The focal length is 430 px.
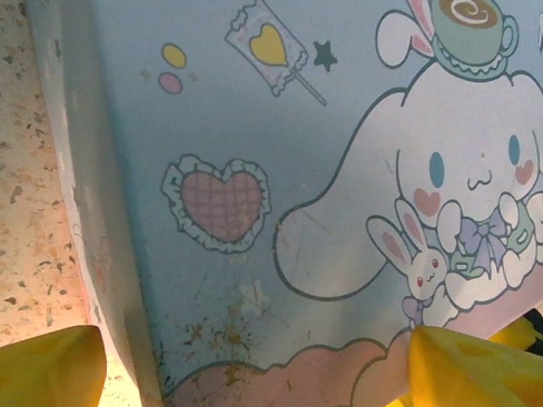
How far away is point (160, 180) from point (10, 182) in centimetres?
7.2

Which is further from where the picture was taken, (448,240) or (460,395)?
(448,240)

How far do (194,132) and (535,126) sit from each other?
10.5 centimetres

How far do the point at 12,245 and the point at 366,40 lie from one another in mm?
105

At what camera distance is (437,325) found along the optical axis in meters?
0.104

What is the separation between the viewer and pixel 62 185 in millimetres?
115

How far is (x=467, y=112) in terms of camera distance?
109mm

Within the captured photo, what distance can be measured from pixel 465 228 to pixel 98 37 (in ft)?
0.303

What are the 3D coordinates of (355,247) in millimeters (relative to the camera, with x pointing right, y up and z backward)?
(17, -9, -88)

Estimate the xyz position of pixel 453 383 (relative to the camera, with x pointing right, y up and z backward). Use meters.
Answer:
(0.031, -0.030, -0.076)

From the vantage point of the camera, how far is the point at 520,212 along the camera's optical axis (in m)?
0.123

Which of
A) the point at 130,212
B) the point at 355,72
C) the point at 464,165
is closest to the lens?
the point at 130,212

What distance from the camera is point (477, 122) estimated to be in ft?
0.365

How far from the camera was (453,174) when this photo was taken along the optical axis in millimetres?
106

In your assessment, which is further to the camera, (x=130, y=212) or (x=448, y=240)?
(x=448, y=240)

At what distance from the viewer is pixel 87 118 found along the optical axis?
7.3cm

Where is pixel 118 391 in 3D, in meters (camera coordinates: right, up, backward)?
(-0.048, -0.059, -0.133)

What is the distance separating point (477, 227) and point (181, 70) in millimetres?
84

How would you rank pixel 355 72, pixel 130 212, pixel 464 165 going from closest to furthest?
1. pixel 130 212
2. pixel 355 72
3. pixel 464 165

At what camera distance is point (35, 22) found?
0.105m

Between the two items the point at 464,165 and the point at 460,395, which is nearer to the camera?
the point at 460,395

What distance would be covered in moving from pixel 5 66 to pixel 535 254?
15.8 cm

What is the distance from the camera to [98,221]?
0.080 m
